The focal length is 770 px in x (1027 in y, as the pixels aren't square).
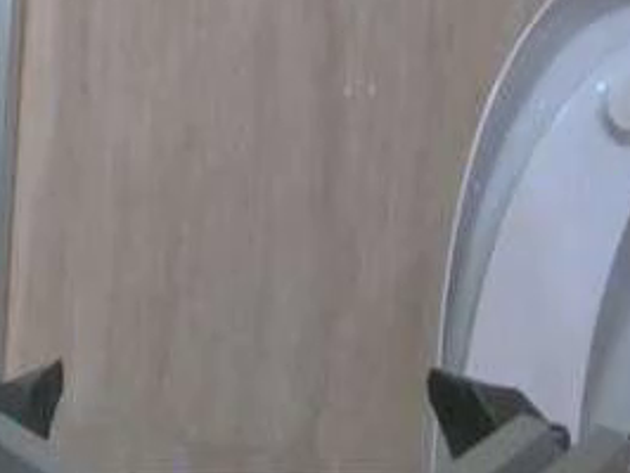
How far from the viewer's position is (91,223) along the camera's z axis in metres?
0.834

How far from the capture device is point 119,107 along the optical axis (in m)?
0.840

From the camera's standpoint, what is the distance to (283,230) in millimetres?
865

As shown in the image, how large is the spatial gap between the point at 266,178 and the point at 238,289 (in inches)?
3.88

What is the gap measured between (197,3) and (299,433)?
38.0 cm

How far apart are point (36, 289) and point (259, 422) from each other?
0.882ft

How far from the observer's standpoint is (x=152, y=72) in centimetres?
84.6

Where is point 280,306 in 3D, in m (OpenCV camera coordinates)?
(-0.043, 0.057, 0.863)

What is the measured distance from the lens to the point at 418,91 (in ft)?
2.911

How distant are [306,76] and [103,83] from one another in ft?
0.758

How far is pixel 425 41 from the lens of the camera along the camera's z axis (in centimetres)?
88.8

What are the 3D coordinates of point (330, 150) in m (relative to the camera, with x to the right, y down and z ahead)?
(0.012, -0.074, 0.873)

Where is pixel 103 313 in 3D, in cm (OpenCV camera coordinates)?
(-23.8, 6.4, 83.4)

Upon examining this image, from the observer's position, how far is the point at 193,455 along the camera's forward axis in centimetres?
84.2

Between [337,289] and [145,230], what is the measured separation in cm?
22.0

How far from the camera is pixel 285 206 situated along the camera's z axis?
865 millimetres

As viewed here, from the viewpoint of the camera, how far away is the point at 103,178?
0.836 metres

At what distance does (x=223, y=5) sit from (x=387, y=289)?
303 millimetres
